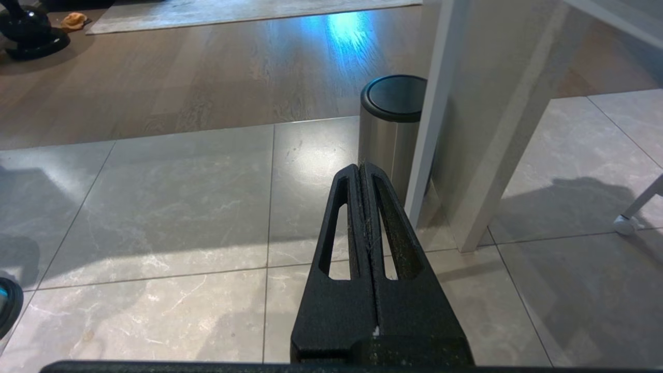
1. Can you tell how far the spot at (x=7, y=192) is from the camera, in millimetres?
around 1081 mm
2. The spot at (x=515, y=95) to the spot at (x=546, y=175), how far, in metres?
around 0.606 m
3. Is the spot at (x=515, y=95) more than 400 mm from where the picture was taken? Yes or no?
yes
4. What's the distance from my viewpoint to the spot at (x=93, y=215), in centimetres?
around 99.6 cm
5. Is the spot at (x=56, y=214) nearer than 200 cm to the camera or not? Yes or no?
yes
